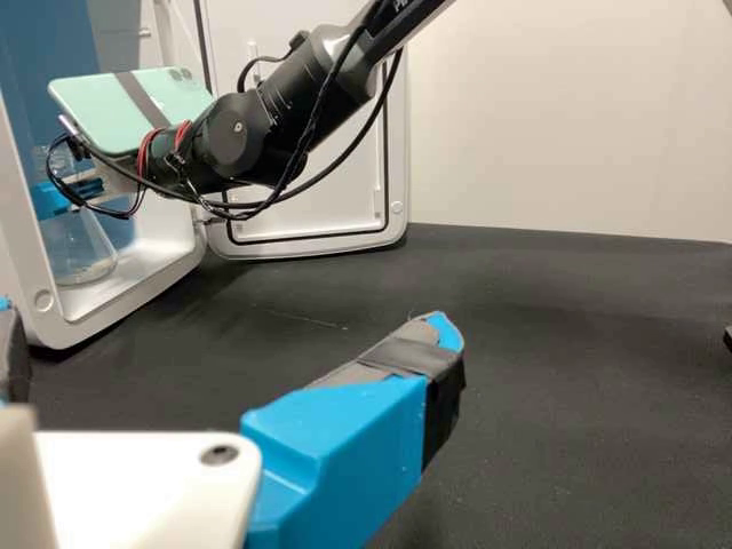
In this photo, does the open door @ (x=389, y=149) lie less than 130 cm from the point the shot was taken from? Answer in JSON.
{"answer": true}
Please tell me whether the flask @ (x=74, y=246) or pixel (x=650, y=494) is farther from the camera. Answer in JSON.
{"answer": "flask @ (x=74, y=246)"}
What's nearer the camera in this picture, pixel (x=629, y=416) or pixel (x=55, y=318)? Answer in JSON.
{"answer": "pixel (x=629, y=416)"}
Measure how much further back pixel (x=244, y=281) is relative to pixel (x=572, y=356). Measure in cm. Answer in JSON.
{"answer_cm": 16.6}
